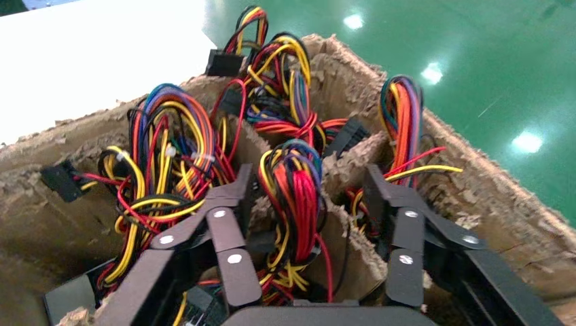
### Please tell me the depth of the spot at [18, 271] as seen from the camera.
about 20.3 centimeters

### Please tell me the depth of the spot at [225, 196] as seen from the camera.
about 12.7 centimeters

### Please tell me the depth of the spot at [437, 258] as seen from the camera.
about 10.3 centimeters

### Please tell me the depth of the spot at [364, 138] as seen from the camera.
about 23.1 centimeters

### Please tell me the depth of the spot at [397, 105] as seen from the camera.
about 18.7 centimeters

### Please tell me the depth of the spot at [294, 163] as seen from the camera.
about 15.5 centimeters

